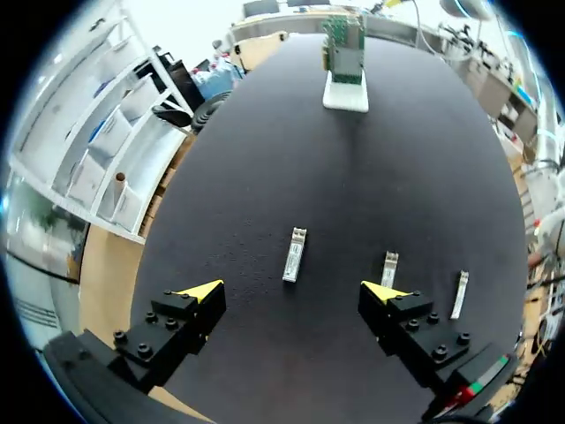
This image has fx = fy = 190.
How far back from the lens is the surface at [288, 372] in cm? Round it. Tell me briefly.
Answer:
The surface at [288, 372] is at a depth of 14 cm.
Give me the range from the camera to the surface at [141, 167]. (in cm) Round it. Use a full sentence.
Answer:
The distance from the camera to the surface at [141, 167] is 123 cm.
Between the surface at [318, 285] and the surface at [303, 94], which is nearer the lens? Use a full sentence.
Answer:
Of the surface at [303, 94] and the surface at [318, 285], the one in front from the camera's view is the surface at [318, 285].
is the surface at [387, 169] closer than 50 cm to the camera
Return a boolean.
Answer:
True
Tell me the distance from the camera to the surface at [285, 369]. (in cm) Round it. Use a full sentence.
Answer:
The camera sees the surface at [285, 369] at a depth of 14 cm.
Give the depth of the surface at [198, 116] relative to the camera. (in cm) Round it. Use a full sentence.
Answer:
The estimated depth of the surface at [198, 116] from the camera is 76 cm.
